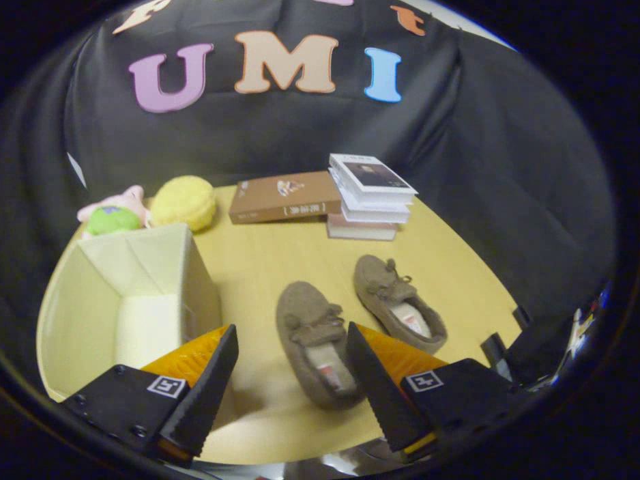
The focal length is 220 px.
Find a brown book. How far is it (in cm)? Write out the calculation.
Pixel: (286, 195)
Edge pixels: (232, 203), (337, 191)
Apparent size = √((337 − 232)² + (203 − 191)²) = 106 px
Real size ≈ 26.7 cm
Depth = focal length × real size ÷ apparent size = 220 × 26.7 ÷ 106 = 55.4 cm
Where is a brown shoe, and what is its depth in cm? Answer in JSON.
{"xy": [411, 321], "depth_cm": 27.7}
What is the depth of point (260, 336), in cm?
31.3
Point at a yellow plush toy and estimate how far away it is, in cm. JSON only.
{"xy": [183, 202], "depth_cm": 44.5}
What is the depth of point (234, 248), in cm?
46.3
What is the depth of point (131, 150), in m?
0.627
